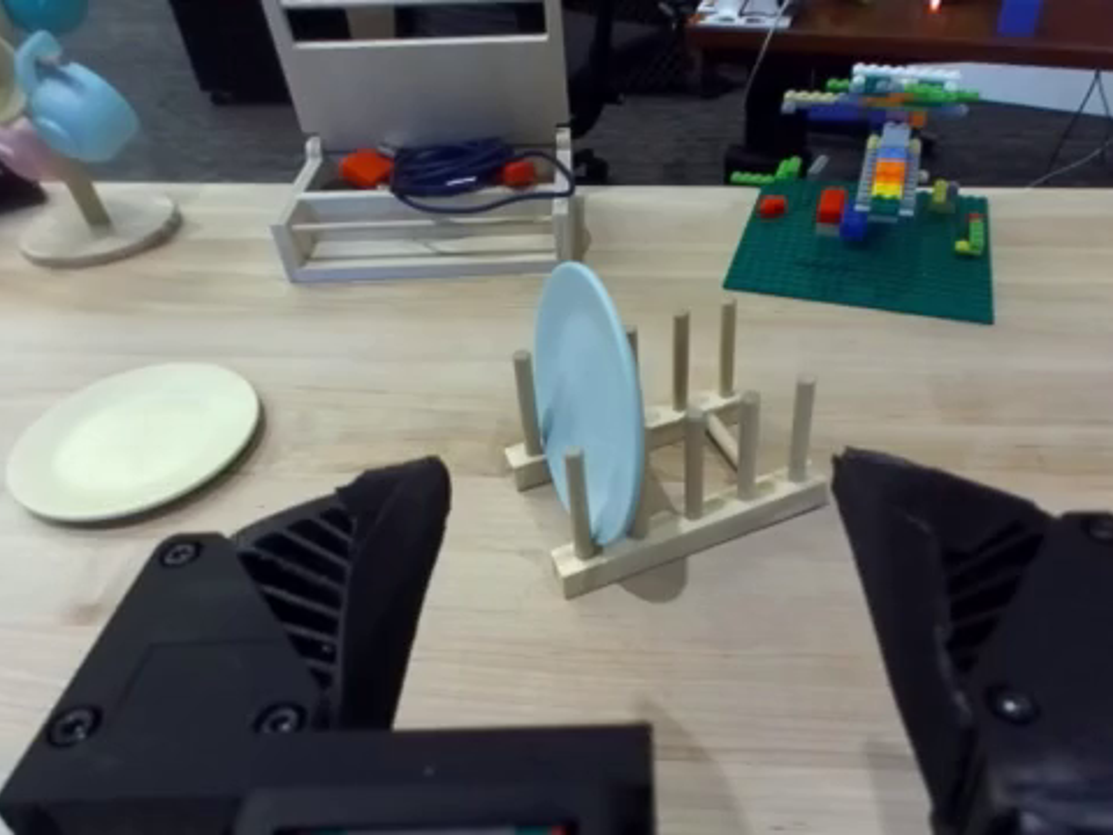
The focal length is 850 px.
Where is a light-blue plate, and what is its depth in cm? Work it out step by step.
Location: (587, 390)
Endpoints: (568, 262), (611, 542)
Apparent span = sqrt((611 - 568)**2 + (542 - 262)**2) = 283 px
Actual span ~ 11.1 cm
Distance = focal length * actual span / apparent span = 850 * 11.1 / 283 = 33.3 cm
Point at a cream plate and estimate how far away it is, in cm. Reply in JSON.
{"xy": [133, 441], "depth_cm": 42.6}
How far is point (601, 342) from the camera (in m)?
0.32
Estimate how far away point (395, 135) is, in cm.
59.2
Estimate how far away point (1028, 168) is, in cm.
218.6
